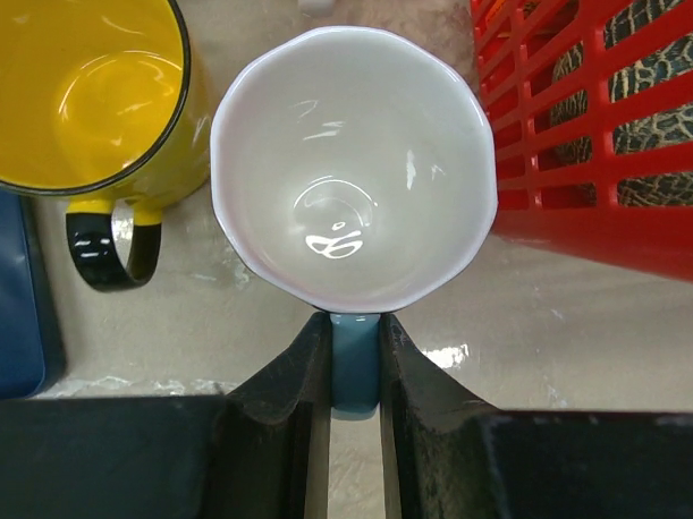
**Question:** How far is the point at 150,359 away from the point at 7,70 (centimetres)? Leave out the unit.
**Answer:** 13.9

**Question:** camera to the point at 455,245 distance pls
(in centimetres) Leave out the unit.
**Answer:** 13.0

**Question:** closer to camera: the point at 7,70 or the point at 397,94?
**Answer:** point at 397,94

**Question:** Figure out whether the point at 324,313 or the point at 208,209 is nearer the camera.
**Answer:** point at 324,313

